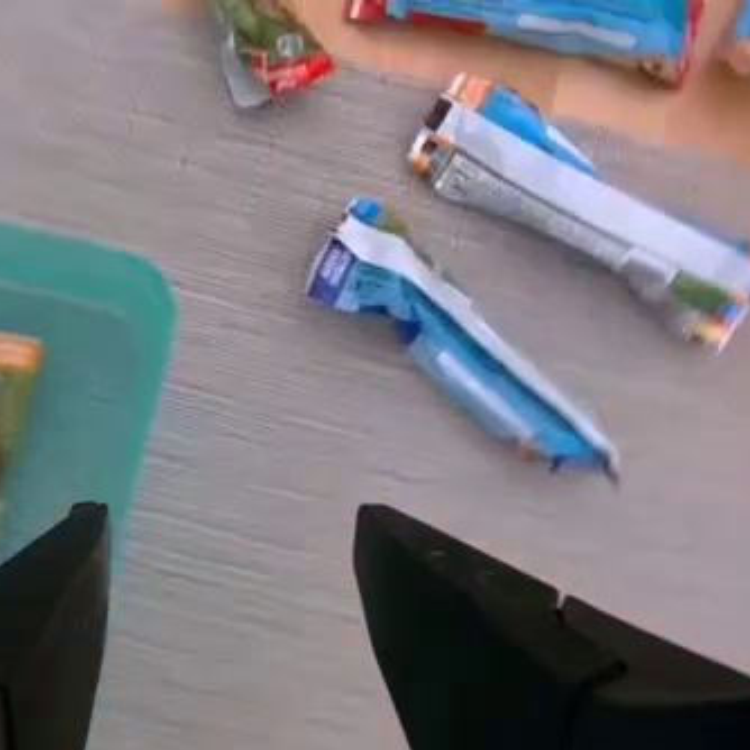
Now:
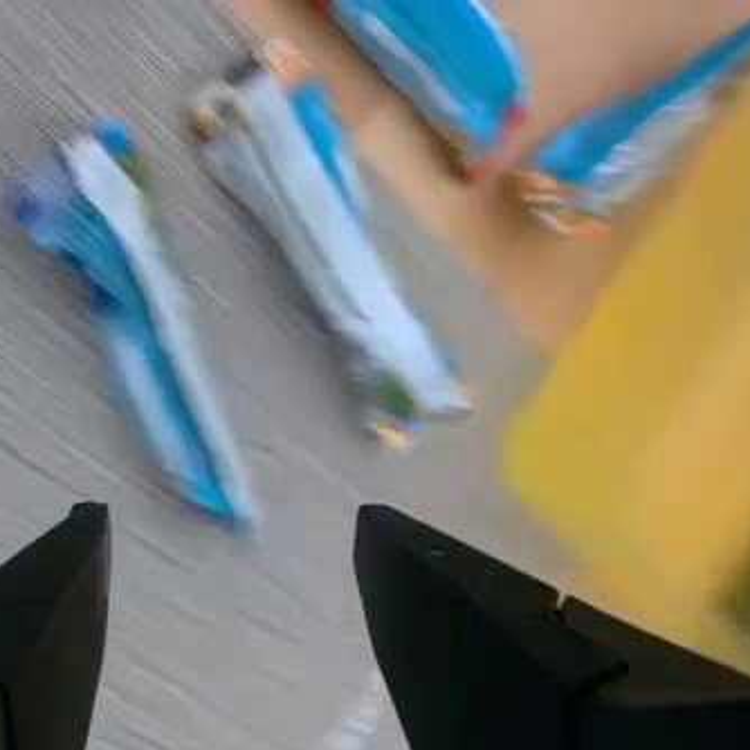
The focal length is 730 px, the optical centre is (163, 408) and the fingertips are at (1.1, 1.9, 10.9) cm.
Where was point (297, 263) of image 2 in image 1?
[553, 231]
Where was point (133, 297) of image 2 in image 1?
[431, 315]
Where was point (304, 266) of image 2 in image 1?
[560, 229]
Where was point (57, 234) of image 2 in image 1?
[354, 297]
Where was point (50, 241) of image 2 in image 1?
[350, 304]
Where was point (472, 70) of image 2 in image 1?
[631, 5]
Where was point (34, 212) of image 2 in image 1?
[330, 289]
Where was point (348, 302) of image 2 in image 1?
[613, 239]
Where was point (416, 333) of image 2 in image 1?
[689, 233]
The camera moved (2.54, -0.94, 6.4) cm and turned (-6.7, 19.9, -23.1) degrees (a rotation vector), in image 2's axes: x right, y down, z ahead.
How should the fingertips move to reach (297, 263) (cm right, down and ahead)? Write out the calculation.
Same point in image 1: (553, 231)
Lens distortion: small, but the point shifts too little to triangulate reliably
Depth ≈ 23.1 cm
Right of the camera = (x - centre x) · depth / focal length = (297 - 163) · 23.1 / 730 = 4.2 cm
Down from the camera = (y - centre y) · depth / focal length = (263 - 408) · 23.1 / 730 = -4.6 cm
Offset = (right, down, depth) - fingertips = (4.2, -4.6, 23.1) - (1.1, 1.9, 10.9) = (3.1, -6.5, 12.2) cm
Would the fingertips close on that exact spot? no
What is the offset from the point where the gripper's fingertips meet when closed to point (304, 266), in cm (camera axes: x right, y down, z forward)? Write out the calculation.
Same point in image 1: (560, 229)
Lens distortion: small, but the point shifts too little to triangulate reliably
Depth ≈ 23.0 cm
Right of the camera = (x - centre x) · depth / focal length = (304 - 163) · 23.0 / 730 = 4.4 cm
Down from the camera = (y - centre y) · depth / focal length = (266 - 408) · 23.0 / 730 = -4.5 cm
Offset = (right, down, depth) - fingertips = (4.4, -4.5, 23.0) - (1.1, 1.9, 10.9) = (3.3, -6.4, 12.1) cm
Would the fingertips close on that exact spot? no
